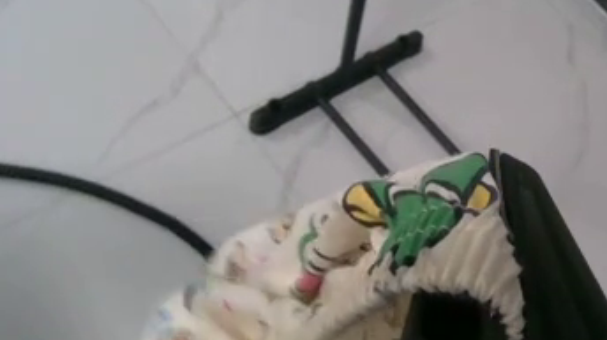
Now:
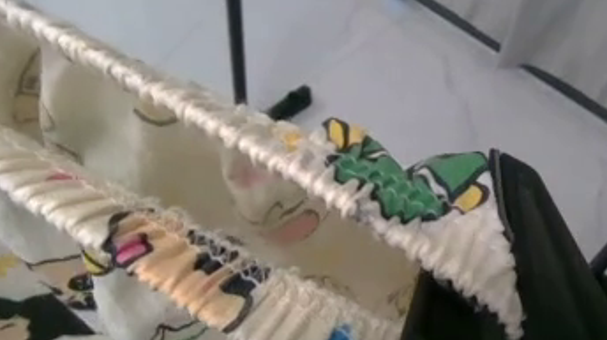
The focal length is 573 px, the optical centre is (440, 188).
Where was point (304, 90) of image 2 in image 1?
[415, 37]
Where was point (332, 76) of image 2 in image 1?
[447, 26]
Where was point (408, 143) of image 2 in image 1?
[514, 117]
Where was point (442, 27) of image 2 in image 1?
out of view
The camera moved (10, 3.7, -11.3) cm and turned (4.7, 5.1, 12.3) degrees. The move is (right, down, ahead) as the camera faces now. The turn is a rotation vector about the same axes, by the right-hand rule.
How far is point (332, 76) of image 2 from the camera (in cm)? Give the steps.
Match in image 1: (447, 26)
Lens distortion: small
Corrected for the turn = (447, 26) rotated by (-4.7, -5.1, -12.3) degrees = (367, 82)
Disparity in x = 367 - 332 = 35 px
Pixels from centre = 367 - 440 = -73 px
Depth = (focal length × move right - pixels from centre × move ahead) / disparity = (573 × 10 - (-73) × (-11.3)) / 35 = (5730 - 824.9) / 35 = 4905.1 / 35 = 140.1 cm
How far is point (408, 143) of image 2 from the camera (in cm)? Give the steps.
Match in image 1: (514, 117)
Lens distortion: small
Corrected for the turn = (514, 117) rotated by (-4.7, -5.1, -12.3) degrees = (451, 156)
Disparity in x = 451 - 408 = 43 px
Pixels from centre = 451 - 440 = 11 px
Depth = (focal length × move right - pixels from centre × move ahead) / disparity = (573 × 10 - 11 × (-11.3)) / 43 = (5730 - (-124.3)) / 43 = 5854.3 / 43 = 136.1 cm
